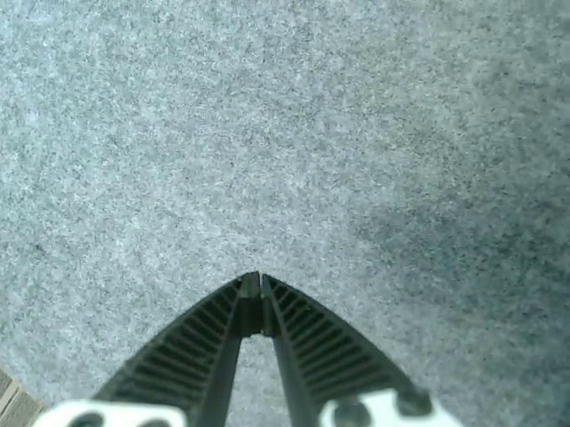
Could you estimate how far the spot at (536, 160) is from the camera? A rough figure will do.
8 inches
what is distance of the spot at (43, 361) to the camera
A rough figure will do.
10 inches
closer one? the spot at (169, 312) / the spot at (346, 390)
the spot at (346, 390)
What distance is there between the spot at (536, 160) and the spot at (43, 361)? A rough figure will do.
12 inches
What is the depth value of the spot at (460, 57)? A rough figure will do.
8 inches
